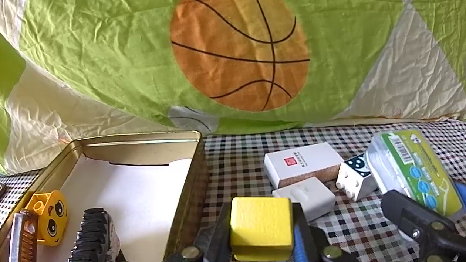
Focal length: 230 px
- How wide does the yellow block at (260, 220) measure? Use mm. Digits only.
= 27
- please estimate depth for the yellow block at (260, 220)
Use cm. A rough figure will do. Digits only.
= 10
